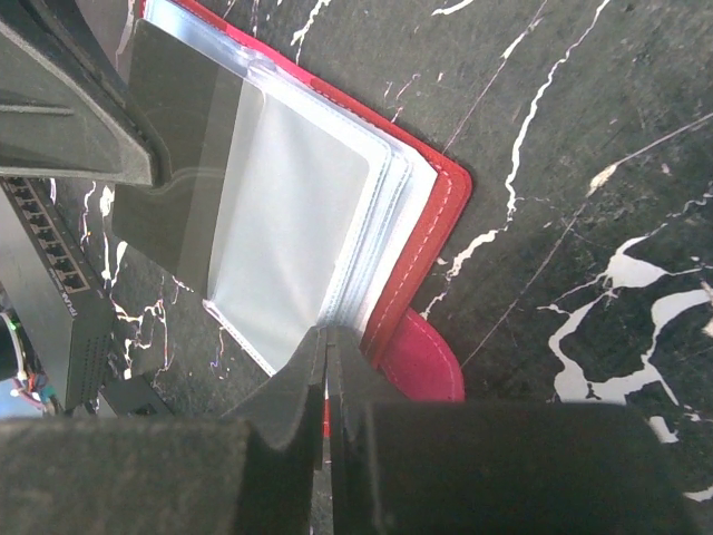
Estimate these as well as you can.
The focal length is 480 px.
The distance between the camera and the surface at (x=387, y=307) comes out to 13.3 cm.
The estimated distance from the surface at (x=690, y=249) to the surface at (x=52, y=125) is 19.1 cm.
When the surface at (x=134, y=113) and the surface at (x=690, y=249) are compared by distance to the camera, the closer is the surface at (x=690, y=249).
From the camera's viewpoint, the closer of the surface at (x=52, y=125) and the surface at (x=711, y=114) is the surface at (x=711, y=114).
